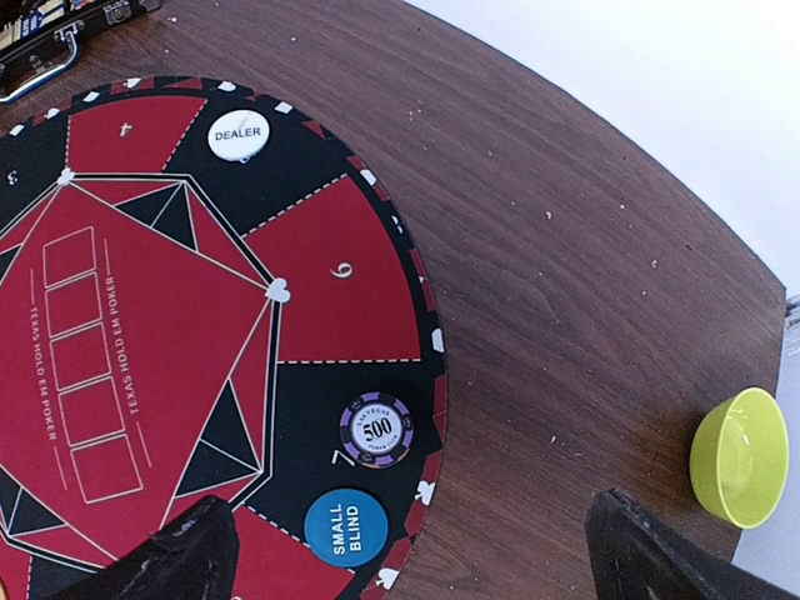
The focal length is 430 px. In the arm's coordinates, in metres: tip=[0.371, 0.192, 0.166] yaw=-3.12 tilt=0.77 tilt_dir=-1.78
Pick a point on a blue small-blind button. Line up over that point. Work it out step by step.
Blue small-blind button: at (346, 526)
Going straight down, the gripper lands at: (358, 477)
Gap right in the picture ≈ -0.007 m
Gap up in the picture ≈ -0.030 m
Picture right, in the arm's axes = (cos(yaw), sin(yaw)) = (cos(-3.12), sin(-3.12)) = (-1.000, -0.022)
Picture up, in the arm's axes = (-sin(yaw), cos(yaw)) = (0.022, -1.000)
Move = gap right · picture right + gap up · picture up = -0.007 · (-1.000, -0.022) + (-0.030) · (0.022, -1.000) = (0.006, 0.030) m
New position = tip + move = (0.371, 0.192) + (0.006, 0.030) = (0.377, 0.222) m
Length of the move = √(0.006² + 0.030²) = 0.031 m
Lined up before moving (within 0.02 m)? 0.031 ≥ 0.02, so no
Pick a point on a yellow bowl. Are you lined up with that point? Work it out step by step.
Yellow bowl: at (740, 456)
Going straight down, the gripper lands at: (358, 477)
Gap right in the picture ≈ 0.328 m
Gap up in the picture ≈ -0.026 m (measured parallel to the ground, though from here the point appears above the landing spot)
Picture right, in the arm's axes = (cos(yaw), sin(yaw)) = (cos(-3.12), sin(-3.12)) = (-1.000, -0.022)
Picture up, in the arm's axes = (-sin(yaw), cos(yaw)) = (0.022, -1.000)
Move = gap right · picture right + gap up · picture up = 0.328 · (-1.000, -0.022) + (-0.026) · (0.022, -1.000) = (-0.329, 0.019) m
New position = tip + move = (0.371, 0.192) + (-0.329, 0.019) = (0.042, 0.211) m
Length of the move = √((-0.329)² + 0.019²) = 0.330 m
Lined up (within 0.02 m)? 0.330 ≥ 0.02, so no
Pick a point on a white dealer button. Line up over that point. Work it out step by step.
White dealer button: at (239, 136)
Going straight down, the gripper lands at: (358, 477)
Gap right in the picture ≈ -0.094 m
Gap up in the picture ≈ 0.231 m
Picture right, in the arm's axes = (cos(yaw), sin(yaw)) = (cos(-3.12), sin(-3.12)) = (-1.000, -0.022)
Picture up, in the arm's axes = (-sin(yaw), cos(yaw)) = (0.022, -1.000)
Move = gap right · picture right + gap up · picture up = -0.094 · (-1.000, -0.022) + 0.231 · (0.022, -1.000) = (0.099, -0.229) m
New position = tip + move = (0.371, 0.192) + (0.099, -0.229) = (0.470, -0.037) m
Length of the move = √(0.099² + (-0.229)²) = 0.249 m
Lined up before moving (within 0.02 m)? 0.249 ≥ 0.02, so no
